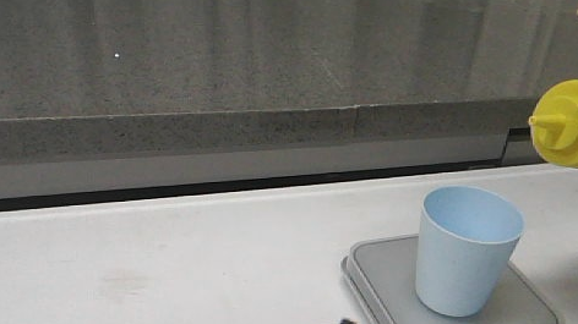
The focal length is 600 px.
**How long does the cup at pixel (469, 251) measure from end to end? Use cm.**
I'd say 10.1 cm.

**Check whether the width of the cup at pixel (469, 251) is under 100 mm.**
Yes

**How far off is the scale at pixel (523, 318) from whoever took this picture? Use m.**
Roughly 0.478 m from the viewpoint.

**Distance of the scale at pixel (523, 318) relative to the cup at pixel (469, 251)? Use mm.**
Looks like 101 mm.

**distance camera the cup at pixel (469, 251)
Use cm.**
I'd estimate 41.6 cm.

